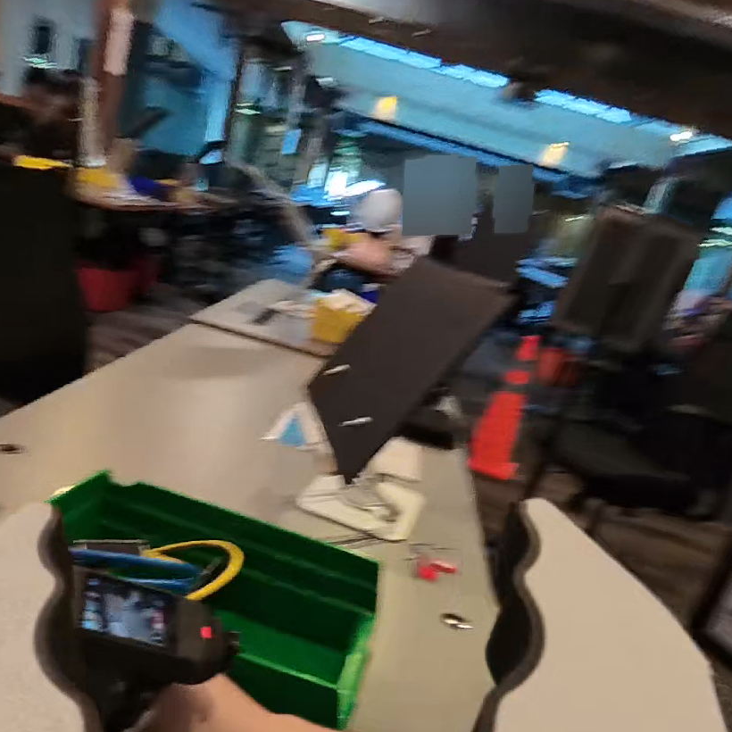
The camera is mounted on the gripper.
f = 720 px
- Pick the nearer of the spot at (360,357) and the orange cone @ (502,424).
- The spot at (360,357).
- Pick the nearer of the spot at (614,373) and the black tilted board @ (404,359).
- The black tilted board @ (404,359).
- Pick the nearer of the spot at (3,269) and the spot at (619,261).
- The spot at (3,269).
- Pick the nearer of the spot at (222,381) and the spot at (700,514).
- The spot at (222,381).
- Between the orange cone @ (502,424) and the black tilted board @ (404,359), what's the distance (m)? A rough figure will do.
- About 2.9 meters.
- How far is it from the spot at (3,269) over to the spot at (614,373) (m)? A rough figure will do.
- About 2.2 meters.
